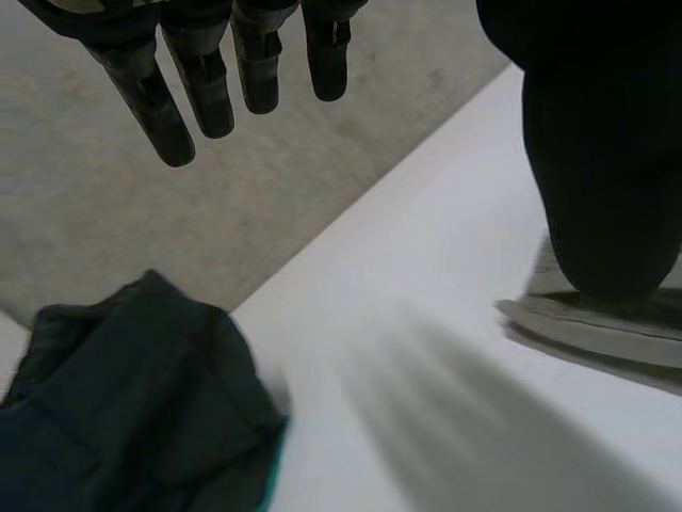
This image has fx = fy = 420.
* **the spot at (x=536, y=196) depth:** 38.0 centimeters.
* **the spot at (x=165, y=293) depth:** 29.2 centimeters.
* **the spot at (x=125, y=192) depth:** 64.3 centimeters.
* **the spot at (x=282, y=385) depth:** 42.7 centimeters.
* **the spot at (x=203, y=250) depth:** 69.7 centimeters.
